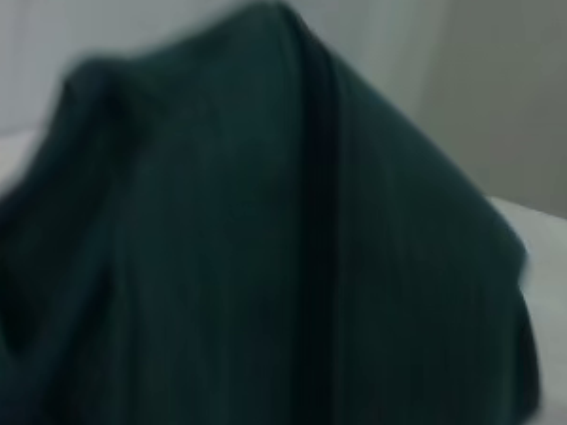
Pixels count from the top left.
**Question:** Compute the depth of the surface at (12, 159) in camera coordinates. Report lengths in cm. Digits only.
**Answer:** 78

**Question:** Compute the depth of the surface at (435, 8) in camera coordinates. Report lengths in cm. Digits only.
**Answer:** 168

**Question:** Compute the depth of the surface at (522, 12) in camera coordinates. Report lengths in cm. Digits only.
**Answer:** 174

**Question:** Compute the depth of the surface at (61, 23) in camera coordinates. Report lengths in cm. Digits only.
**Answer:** 81

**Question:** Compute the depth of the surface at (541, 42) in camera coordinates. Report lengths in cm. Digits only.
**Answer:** 174

